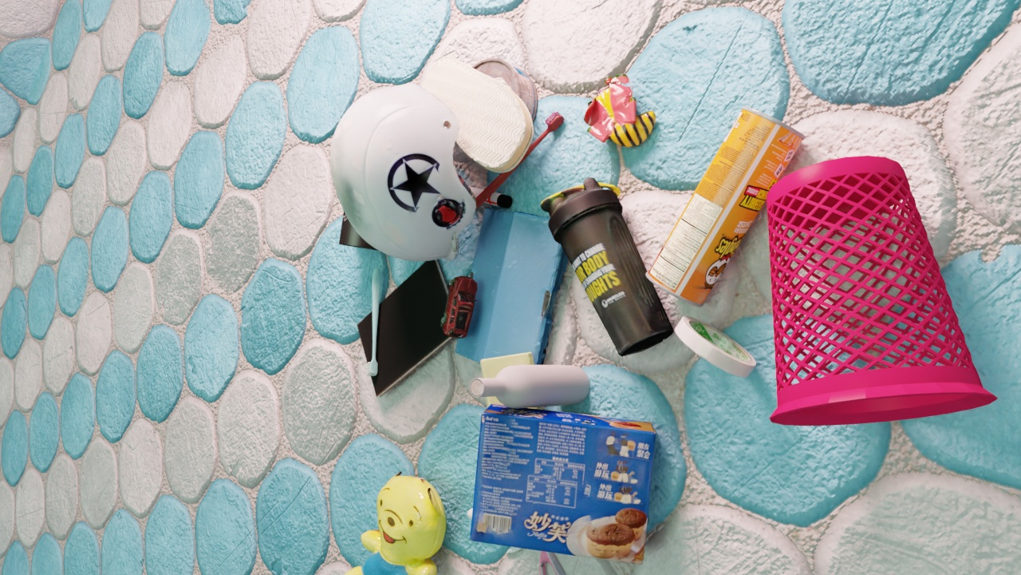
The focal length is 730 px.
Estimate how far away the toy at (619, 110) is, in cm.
94.4
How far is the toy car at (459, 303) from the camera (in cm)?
105.9
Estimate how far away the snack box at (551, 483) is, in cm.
87.5
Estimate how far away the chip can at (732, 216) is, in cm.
82.5
